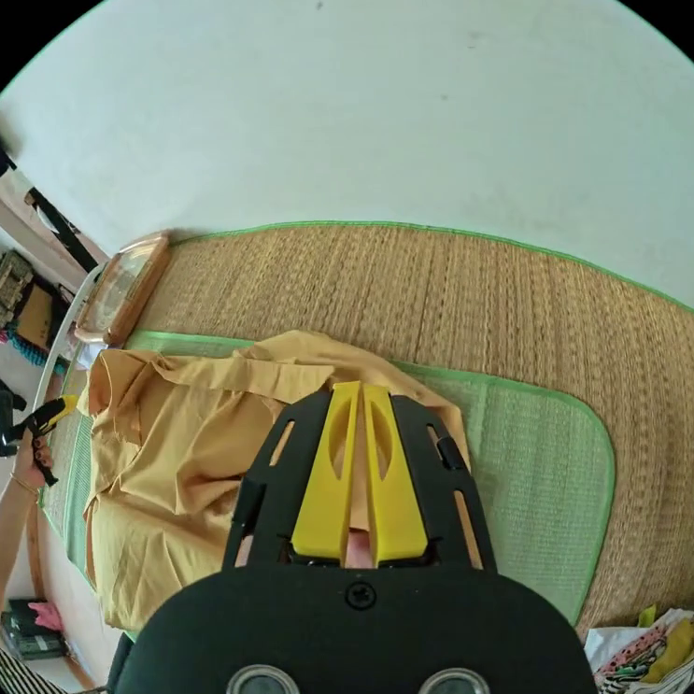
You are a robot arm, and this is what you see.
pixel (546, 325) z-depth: 17 in
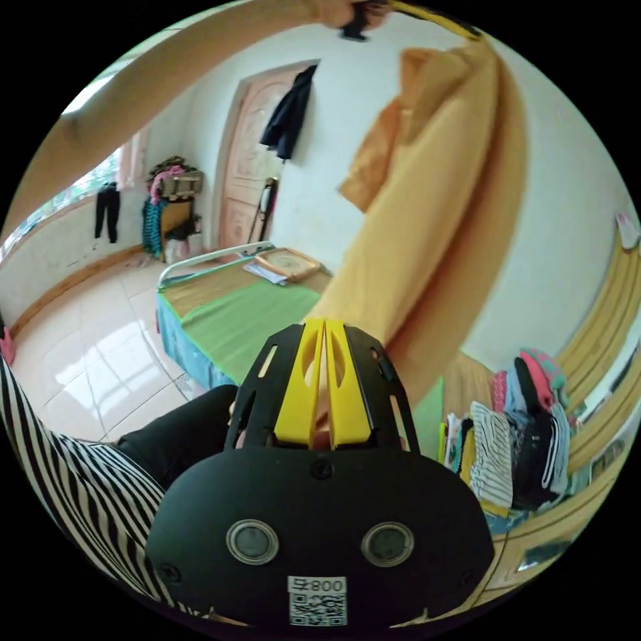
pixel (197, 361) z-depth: 33 in
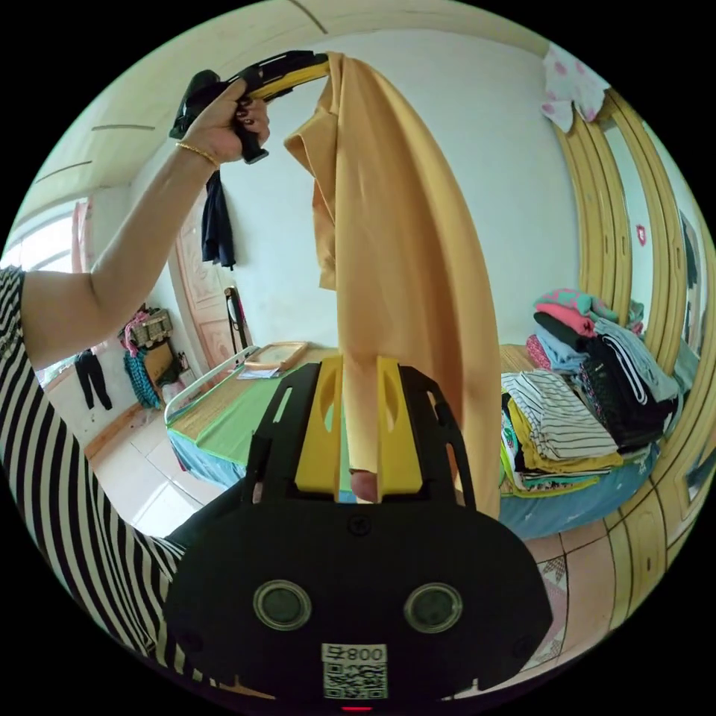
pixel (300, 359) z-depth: 68 in
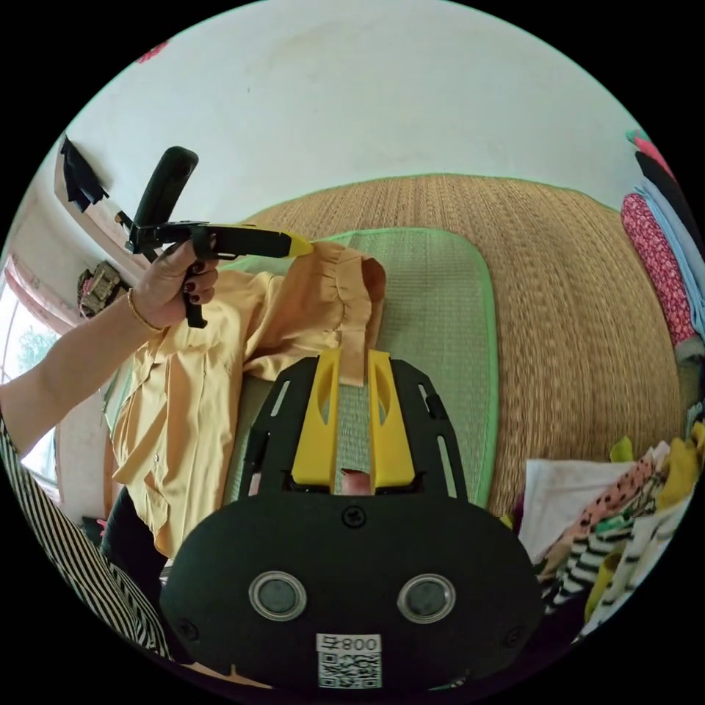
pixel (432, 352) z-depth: 11 in
